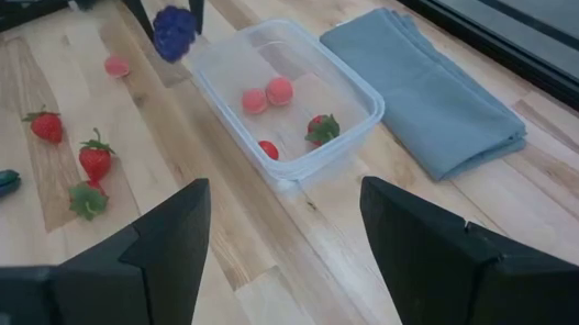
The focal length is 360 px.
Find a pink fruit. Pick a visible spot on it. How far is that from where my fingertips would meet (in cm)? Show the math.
Where the fingertips would meet: pixel (288, 190), depth ≈ 10.9 cm
Pink fruit: pixel (279, 88), depth ≈ 41.1 cm
Ahead = object depth − fingertip depth = 41.1 − 10.9 = 30.2 cm
Right of the fingertips ≈ 1.9 cm
Down from the fingertips ≈ -6.6 cm
Distance = √(ahead² + right² + down²) = √(30.2² + 1.9² + (-6.6)²) = 31.0 cm
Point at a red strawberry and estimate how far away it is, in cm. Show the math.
Position in the image: (323, 126)
Edge pixels: (305, 138), (335, 121)
Size in pixels = √((335 − 305)² + (138 − 121)²) = 34 px
Actual size ≈ 3.6 cm
Depth = focal length × actual size / size in pixels = 360 × 3.6 / 34 = 38.1 cm
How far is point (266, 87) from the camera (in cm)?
44.5
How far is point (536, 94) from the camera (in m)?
0.398
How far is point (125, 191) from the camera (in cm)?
37.4
